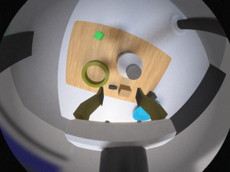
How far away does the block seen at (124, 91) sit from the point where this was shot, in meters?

0.28

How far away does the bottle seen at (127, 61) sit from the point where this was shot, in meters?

0.15

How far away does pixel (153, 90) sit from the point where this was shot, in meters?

0.33

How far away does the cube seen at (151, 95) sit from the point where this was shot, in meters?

0.30

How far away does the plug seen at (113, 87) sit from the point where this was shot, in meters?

0.31

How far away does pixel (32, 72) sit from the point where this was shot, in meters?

1.16

